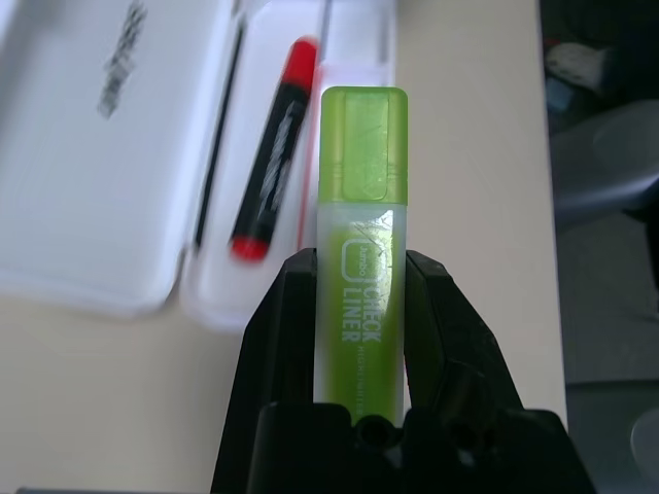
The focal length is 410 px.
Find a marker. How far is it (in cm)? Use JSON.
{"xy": [264, 195], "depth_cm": 18.8}
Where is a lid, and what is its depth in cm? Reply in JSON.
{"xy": [365, 118], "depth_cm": 11.2}
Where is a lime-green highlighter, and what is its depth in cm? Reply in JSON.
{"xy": [362, 187], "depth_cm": 10.9}
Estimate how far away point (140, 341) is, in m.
0.183
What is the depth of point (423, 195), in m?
0.201
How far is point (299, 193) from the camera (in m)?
0.200
